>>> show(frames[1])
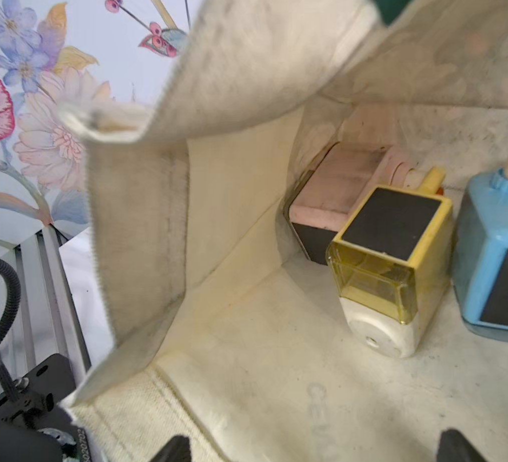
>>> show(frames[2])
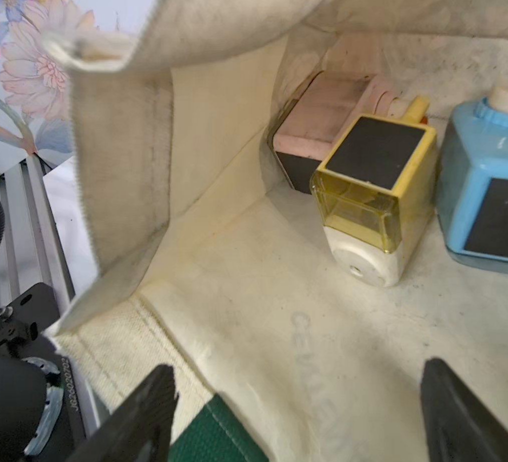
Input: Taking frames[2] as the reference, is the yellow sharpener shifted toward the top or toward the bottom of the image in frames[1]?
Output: Toward the bottom.
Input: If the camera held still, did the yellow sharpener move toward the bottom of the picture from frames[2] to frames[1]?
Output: Yes.
